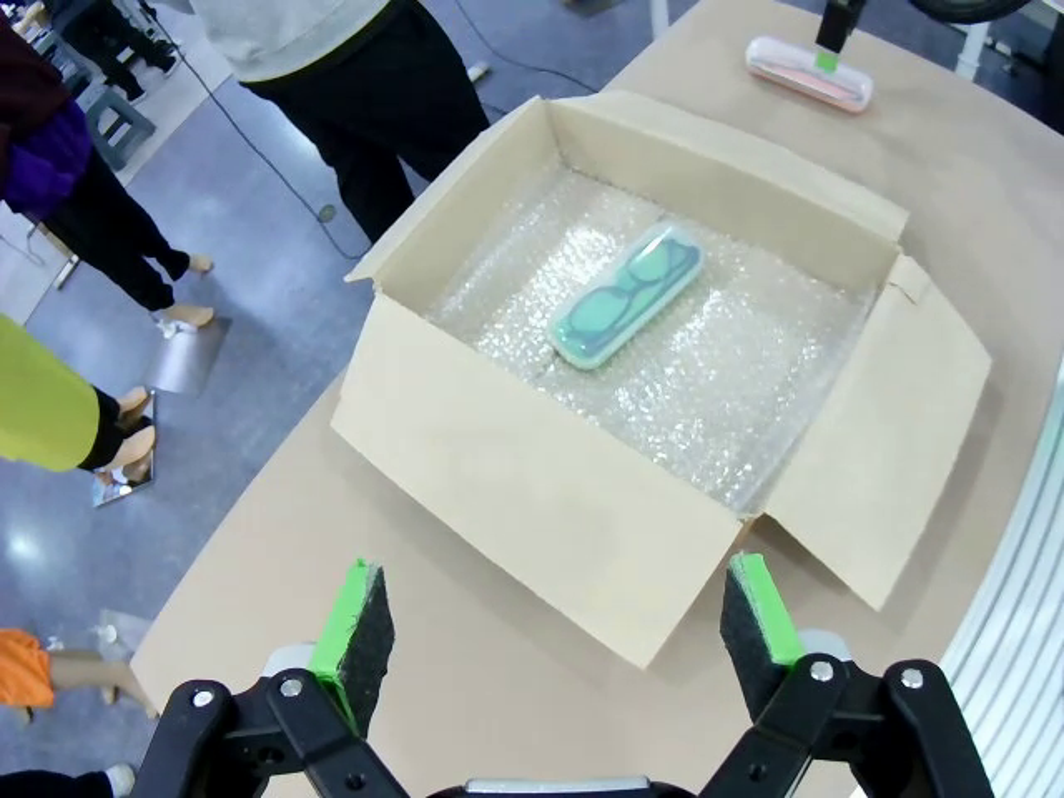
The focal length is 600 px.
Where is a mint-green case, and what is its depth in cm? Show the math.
Pixel: (659, 266)
Endpoints: (605, 273), (647, 320)
Size in the image = √((647 - 605)² + (320 - 273)²) = 63 px
Actual size ≈ 5.7 cm
Distance from the camera = focal length · actual size / size in the image = 600 · 5.7 / 63 = 54.3 cm
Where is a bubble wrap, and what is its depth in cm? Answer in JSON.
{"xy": [715, 389], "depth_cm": 48.9}
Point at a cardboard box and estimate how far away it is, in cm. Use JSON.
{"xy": [615, 541], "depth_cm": 39.4}
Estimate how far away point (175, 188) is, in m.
2.272
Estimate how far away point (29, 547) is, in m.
1.714
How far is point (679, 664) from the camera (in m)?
0.418
